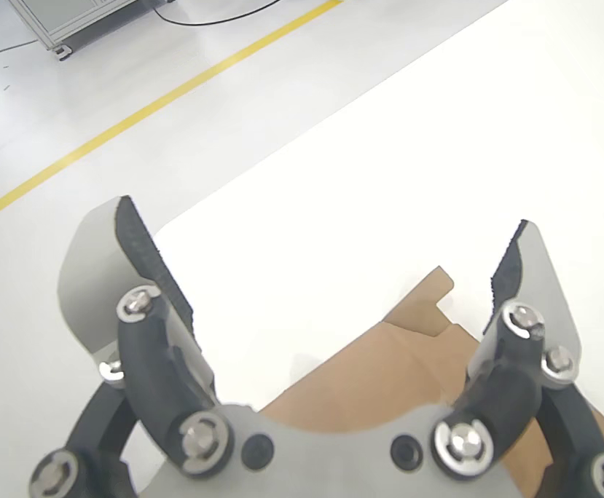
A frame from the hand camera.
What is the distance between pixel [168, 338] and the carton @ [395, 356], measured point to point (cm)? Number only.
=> 17.9
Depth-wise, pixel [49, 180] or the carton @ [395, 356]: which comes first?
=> carton @ [395, 356]
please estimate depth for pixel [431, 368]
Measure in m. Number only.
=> 0.221
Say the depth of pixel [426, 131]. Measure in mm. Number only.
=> 329
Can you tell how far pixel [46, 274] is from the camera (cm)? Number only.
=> 124.3
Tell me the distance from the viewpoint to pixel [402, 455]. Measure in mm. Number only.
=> 63
